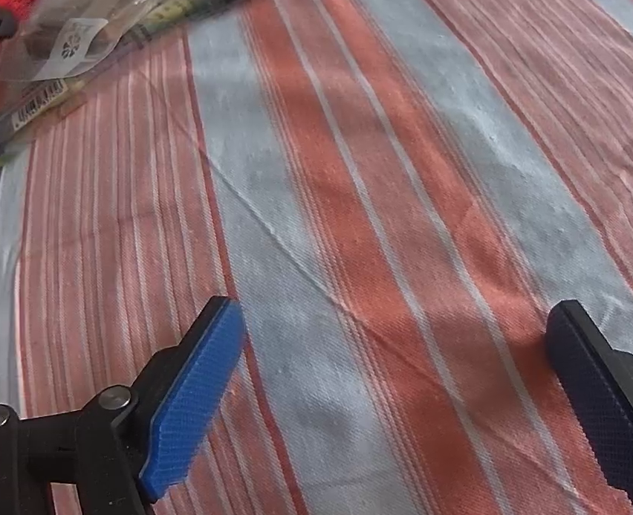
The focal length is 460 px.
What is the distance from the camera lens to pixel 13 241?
0.521ft

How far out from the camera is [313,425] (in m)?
0.117

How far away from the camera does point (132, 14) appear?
0.178 metres

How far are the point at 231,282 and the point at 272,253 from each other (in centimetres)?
1.5

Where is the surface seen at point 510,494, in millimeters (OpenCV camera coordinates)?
(47, 64, 100)

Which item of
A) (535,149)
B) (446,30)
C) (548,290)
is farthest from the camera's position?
(446,30)

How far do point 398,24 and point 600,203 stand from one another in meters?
0.115

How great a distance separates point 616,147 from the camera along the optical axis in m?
0.136

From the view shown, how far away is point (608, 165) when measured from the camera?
135mm

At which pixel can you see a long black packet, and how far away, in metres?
[150,18], 0.186 metres

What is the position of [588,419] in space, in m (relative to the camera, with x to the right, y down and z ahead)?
(0.058, 0.039, 0.085)

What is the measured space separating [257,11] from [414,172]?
4.70 inches

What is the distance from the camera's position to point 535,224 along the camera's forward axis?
0.130 meters

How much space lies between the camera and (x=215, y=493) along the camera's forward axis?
11.2cm

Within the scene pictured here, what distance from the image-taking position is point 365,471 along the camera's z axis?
110 mm

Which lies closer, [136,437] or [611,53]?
[136,437]

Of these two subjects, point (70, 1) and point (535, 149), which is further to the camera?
point (70, 1)

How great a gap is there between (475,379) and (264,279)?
0.067 metres
